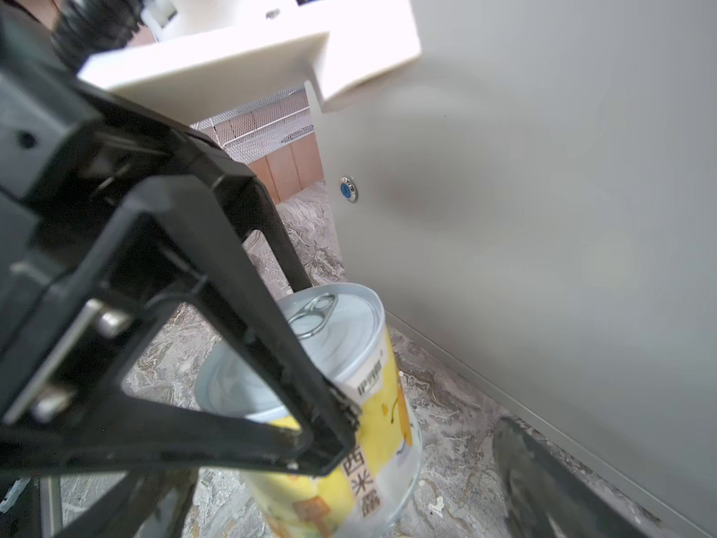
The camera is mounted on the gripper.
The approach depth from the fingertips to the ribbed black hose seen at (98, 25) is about 2.2 cm.
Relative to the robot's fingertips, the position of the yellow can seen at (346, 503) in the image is lower.
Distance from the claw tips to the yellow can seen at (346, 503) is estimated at 2.2 cm.
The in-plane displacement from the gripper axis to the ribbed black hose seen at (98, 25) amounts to 5.4 cm left and 10.2 cm up.
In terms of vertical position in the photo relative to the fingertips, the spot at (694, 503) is further down.
